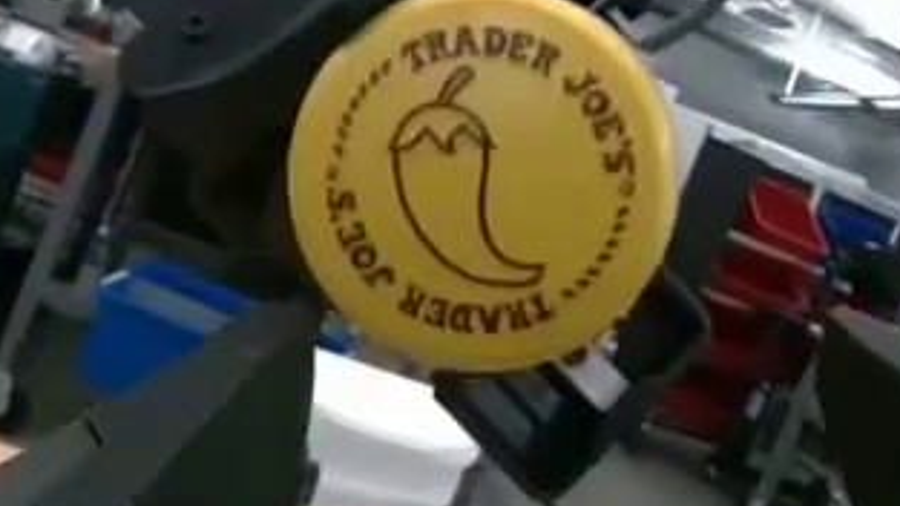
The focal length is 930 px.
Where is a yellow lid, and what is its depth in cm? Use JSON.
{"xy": [484, 182], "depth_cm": 11.4}
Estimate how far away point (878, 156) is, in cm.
478.6
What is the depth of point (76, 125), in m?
2.677
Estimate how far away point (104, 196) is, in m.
2.585
